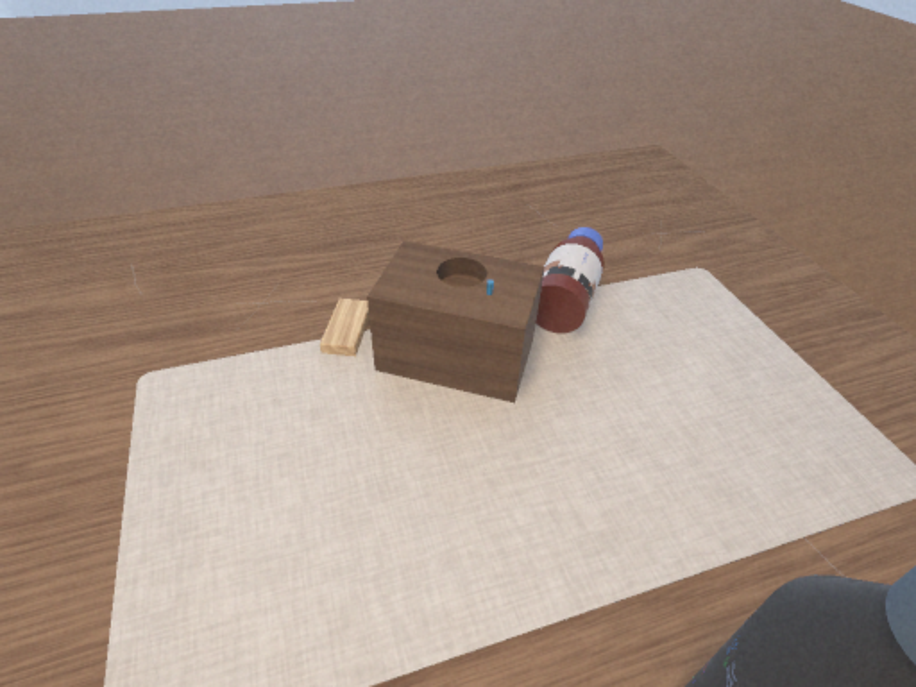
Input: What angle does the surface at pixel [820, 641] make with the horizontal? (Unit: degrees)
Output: 60
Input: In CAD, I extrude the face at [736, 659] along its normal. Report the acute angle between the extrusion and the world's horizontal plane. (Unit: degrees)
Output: 0
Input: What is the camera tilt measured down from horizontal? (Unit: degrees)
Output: 43
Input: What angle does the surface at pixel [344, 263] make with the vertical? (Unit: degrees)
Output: 90
